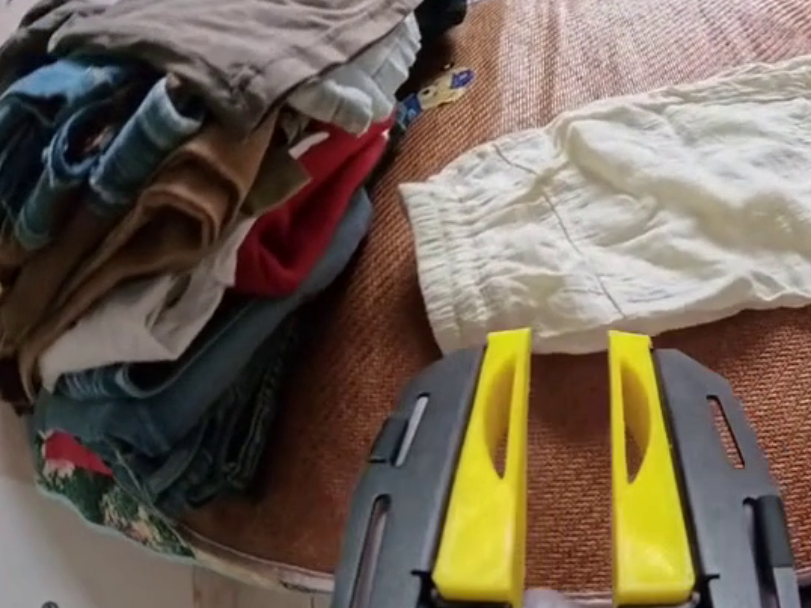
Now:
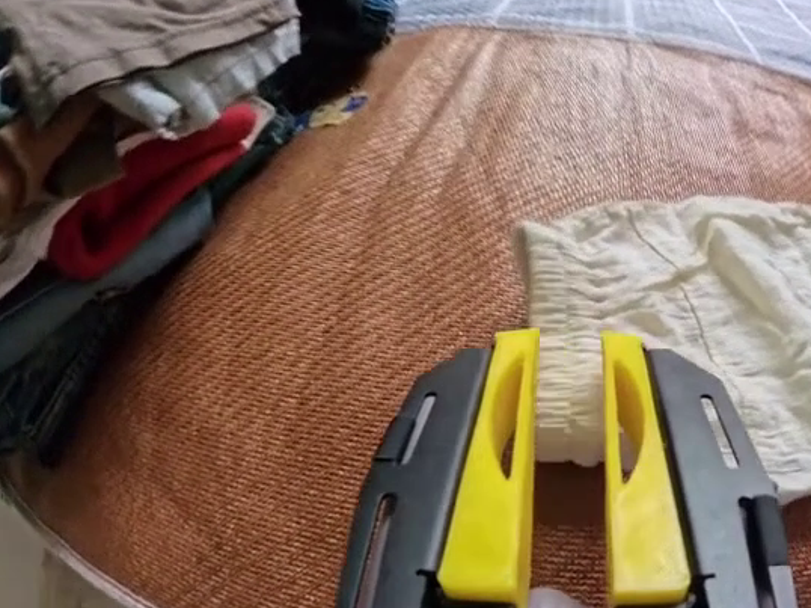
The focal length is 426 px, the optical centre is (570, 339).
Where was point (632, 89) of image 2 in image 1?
[715, 21]
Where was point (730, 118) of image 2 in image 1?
[808, 36]
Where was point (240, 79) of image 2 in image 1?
[398, 68]
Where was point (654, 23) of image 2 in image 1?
out of view
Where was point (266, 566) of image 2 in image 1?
[557, 506]
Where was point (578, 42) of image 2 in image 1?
out of view
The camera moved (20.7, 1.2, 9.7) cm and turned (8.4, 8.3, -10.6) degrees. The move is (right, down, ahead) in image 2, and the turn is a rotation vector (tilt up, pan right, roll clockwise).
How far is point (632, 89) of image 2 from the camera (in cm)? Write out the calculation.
Match in image 1: (715, 21)
Lens distortion: too large to triangulate
Estimated depth ≈ 90.7 cm
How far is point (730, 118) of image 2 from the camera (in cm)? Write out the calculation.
Match in image 1: (808, 36)
Lens distortion: too large to triangulate
Estimated depth ≈ 89.0 cm
